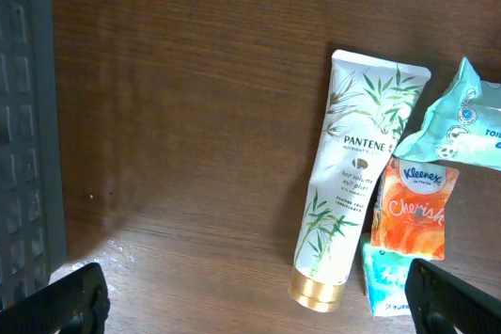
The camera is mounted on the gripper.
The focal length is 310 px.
Is pulling the Pantene tube to the right in the photo a way to move it away from the thin green packet at (490, 123)? Answer in JSON.

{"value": "no"}

Scanning upward from the bottom edge of the image, which of the orange tissue pack or the thin green packet at (490, 123) do you hit last? Answer in JSON.

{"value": "the thin green packet"}

If the Pantene tube is to end up where the thin green packet at (490, 123) is now, must it go left or right in the camera view? Answer in JSON.

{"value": "right"}

Is the strip of image to the left of the orange tissue pack narrower than the strip to its right? Answer in JSON.

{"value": "no"}

If the picture loses rows of pixels from its top, does the orange tissue pack outlast the thin green packet at (490, 123)? Answer in JSON.

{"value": "yes"}

